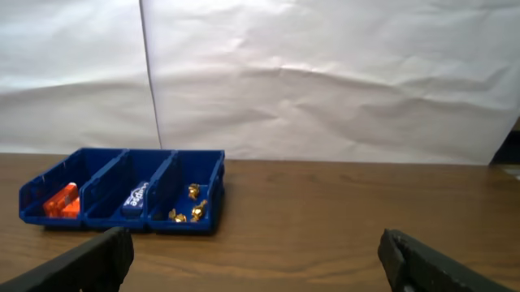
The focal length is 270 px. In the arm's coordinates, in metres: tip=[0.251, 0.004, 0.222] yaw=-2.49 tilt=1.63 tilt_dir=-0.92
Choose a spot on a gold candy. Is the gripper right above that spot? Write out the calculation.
Gold candy: at (197, 211)
Spot straight below the gripper: below the picture
Gap right in the picture ≈ -0.109 m
Gap up in the picture ≈ 0.282 m
Picture right, in the arm's axes = (cos(yaw), sin(yaw)) = (cos(-2.49), sin(-2.49)) = (-0.795, -0.606)
Picture up, in the arm's axes = (-sin(yaw), cos(yaw)) = (0.606, -0.795)
Move = gap right × picture right + gap up × picture up = -0.109 × (-0.795, -0.606) + 0.282 × (0.606, -0.795) = (0.258, -0.158) m
New position = tip + move = (0.251, 0.004) + (0.258, -0.158) = (0.509, -0.154) m
Distance to move = √(0.258² + (-0.158)²) = 0.303 m
Lined up (within 0.02 m)? 0.303 ≥ 0.02, so no
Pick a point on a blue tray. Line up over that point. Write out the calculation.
Blue tray: at (107, 171)
Spot straight below the gripper: below the picture
Gap right in the picture ≈ -0.265 m
Gap up in the picture ≈ 0.313 m
Picture right, in the arm's axes = (cos(yaw), sin(yaw)) = (cos(-2.49), sin(-2.49)) = (-0.795, -0.606)
Picture up, in the arm's axes = (-sin(yaw), cos(yaw)) = (0.606, -0.795)
Move = gap right × picture right + gap up × picture up = -0.265 × (-0.795, -0.606) + 0.313 × (0.606, -0.795) = (0.400, -0.088) m
New position = tip + move = (0.251, 0.004) + (0.400, -0.088) = (0.651, -0.084) m
Distance to move = √(0.400² + (-0.088)²) = 0.410 m
Lined up before moving (within 0.02 m)? 0.410 ≥ 0.02, so no
